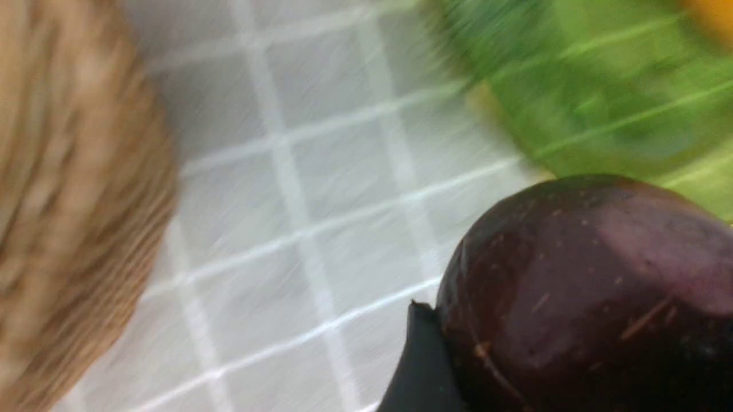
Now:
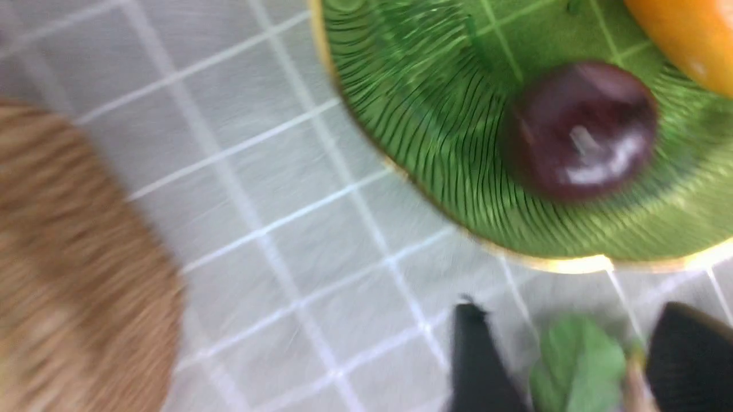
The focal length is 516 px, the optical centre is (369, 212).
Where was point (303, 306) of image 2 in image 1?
[309, 237]
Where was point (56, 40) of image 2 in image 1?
out of view
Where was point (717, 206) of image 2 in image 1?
out of view
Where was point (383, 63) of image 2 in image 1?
out of view
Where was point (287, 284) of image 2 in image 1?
[297, 208]
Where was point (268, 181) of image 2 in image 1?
[292, 90]
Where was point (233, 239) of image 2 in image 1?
[244, 148]
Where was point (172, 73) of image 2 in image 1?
out of view
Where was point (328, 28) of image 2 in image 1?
out of view
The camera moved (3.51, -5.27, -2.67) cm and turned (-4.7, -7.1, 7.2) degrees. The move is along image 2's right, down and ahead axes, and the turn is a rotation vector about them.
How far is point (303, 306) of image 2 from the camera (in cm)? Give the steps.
Same point in image 1: (309, 237)
Lens distortion: small
With the camera's turn undone = (309, 237) rotated by (4.7, 7.1, -7.2) degrees = (374, 198)
Parallax in y = 198 - 306 = -108 px
Pixels from centre = 198 - 212 = -14 px
Depth = (focal length * move down - pixels from centre * move ahead) / parallax = (516 * (-5.27) - (-14) * (-2.67)) / (-108) = (-2719.32 - 37.38) / (-108) = -2756.7 / (-108) = 25.5 cm
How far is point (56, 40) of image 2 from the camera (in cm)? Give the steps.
Same point in image 1: out of view, so can't triangulate
Depth ~ 23.2 cm
